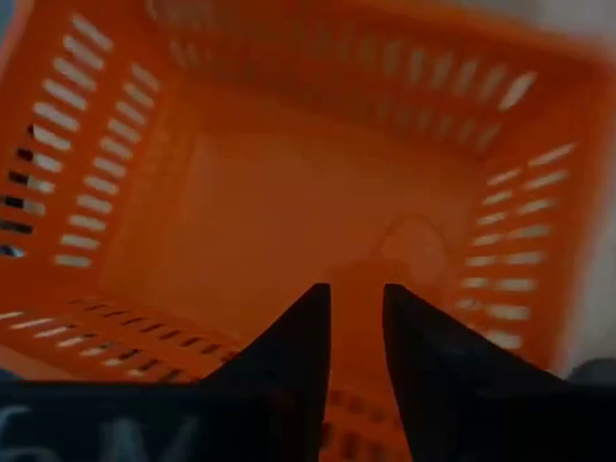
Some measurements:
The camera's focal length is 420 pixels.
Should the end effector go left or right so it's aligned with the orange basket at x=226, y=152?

left

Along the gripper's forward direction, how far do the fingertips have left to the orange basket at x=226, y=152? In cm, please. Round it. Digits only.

17

